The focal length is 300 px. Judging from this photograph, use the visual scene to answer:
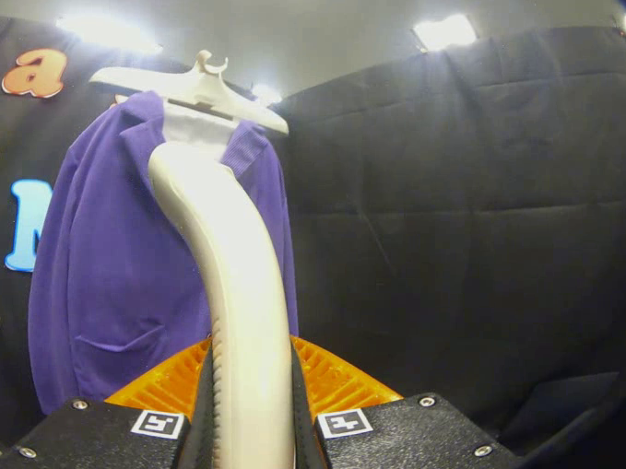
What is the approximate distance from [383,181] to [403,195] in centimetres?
8.4

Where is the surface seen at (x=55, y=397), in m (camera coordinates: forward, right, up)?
(0.234, -0.320, -0.273)

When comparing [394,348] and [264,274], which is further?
[394,348]

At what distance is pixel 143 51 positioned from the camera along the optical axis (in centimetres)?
84.1

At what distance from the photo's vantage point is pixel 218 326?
0.110 metres

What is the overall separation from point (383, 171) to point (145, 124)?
27.02 inches

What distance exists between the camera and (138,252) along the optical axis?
1.090ft

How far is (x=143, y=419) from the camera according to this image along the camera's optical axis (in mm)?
59

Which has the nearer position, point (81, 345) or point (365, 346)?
point (81, 345)

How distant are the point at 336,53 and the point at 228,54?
104.2 cm

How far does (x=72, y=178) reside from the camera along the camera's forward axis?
0.953ft

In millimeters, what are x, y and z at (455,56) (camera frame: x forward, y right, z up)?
(689, 474, 585)

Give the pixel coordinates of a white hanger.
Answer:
(193, 87)

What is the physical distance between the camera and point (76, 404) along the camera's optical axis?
2.16 inches

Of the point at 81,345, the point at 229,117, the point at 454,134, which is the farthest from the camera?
the point at 454,134

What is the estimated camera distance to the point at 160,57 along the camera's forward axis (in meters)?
0.908

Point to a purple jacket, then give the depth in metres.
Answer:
(114, 261), 0.310 metres

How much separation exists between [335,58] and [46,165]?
9.012 ft

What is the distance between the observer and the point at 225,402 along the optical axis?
92mm

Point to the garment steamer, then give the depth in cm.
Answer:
[234,298], 11.2 cm
